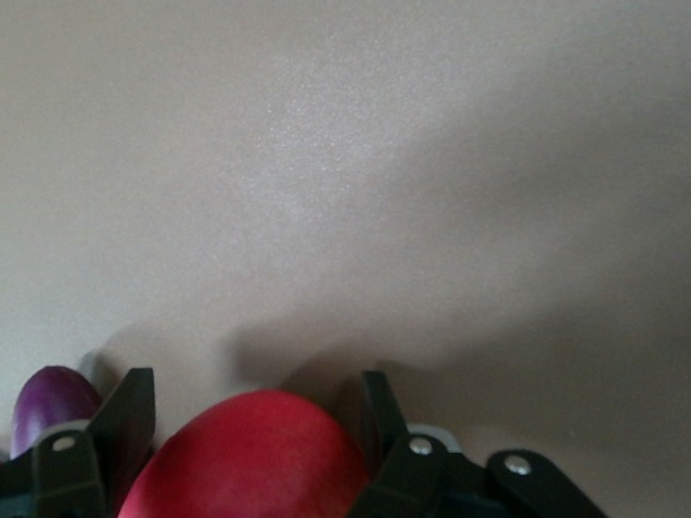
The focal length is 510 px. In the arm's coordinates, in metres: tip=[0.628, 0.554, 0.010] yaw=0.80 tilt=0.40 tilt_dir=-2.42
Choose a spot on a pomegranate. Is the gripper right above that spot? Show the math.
Pomegranate: at (243, 462)
Going straight down, the gripper lands at: (260, 393)
Gap right in the image ≈ 0.011 m (as if seen from straight overhead; perspective puts the point's pixel left of the landing spot)
Gap up in the image ≈ -0.003 m
Image right, in the arm's axes = (cos(yaw), sin(yaw)) = (cos(0.80), sin(0.80)) = (0.697, 0.717)
Image up, in the arm's axes = (-sin(yaw), cos(yaw)) = (-0.717, 0.697)
Move = gap right × image right + gap up × image up = 0.011 × (0.697, 0.717) + (-0.003) × (-0.717, 0.697) = (0.010, 0.006) m
Target = tip + move = (0.628, 0.554) + (0.010, 0.006) = (0.638, 0.560) m
Distance to move = √(0.010² + 0.006²) = 0.012 m
Lined up (within 0.02 m)? 0.012 < 0.02, so yes
